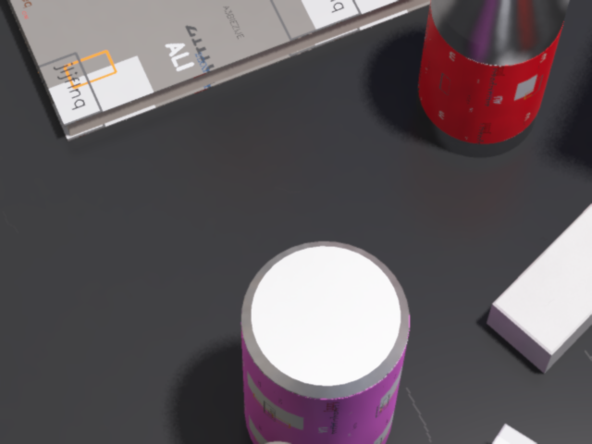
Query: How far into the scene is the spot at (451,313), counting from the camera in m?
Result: Approximately 0.860 m.
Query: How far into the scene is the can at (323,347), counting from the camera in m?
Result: Approximately 0.723 m.
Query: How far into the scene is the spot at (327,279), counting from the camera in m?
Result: Approximately 0.734 m.
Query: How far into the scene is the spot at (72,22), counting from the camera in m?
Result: Approximately 0.901 m.
